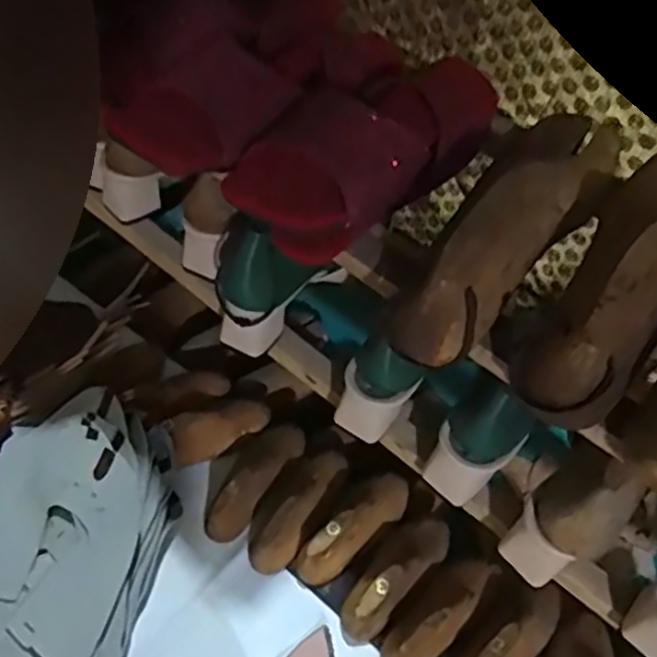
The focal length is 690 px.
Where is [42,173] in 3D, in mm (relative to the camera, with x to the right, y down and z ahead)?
(-325, -176, 789)

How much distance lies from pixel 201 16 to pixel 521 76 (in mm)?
344

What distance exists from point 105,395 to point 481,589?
1.256 feet

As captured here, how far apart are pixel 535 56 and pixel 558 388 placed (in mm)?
439

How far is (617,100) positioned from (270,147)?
0.386 meters

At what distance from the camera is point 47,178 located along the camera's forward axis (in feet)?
2.620

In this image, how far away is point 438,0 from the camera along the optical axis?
2.361 feet

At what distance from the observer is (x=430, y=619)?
57.2 centimetres

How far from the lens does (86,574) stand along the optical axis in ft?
1.867

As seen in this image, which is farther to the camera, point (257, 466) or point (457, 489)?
point (257, 466)

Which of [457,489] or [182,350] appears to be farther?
[182,350]

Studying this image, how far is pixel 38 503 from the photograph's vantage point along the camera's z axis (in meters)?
0.617

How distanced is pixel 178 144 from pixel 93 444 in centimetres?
26.3

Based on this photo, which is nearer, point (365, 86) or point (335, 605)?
point (365, 86)

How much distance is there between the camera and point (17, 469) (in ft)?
2.084

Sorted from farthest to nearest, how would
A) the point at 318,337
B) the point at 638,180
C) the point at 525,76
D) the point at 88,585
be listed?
the point at 318,337, the point at 525,76, the point at 88,585, the point at 638,180

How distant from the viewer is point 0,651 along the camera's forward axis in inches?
22.72

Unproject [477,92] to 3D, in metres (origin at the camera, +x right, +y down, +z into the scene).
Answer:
(0.118, -0.187, 0.550)

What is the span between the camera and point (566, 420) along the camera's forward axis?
400 millimetres

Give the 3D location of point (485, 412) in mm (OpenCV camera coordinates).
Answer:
(117, 63, 516)

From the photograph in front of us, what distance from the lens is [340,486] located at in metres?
0.698

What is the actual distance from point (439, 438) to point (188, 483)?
26.7 centimetres

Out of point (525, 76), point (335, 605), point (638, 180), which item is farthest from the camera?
point (525, 76)
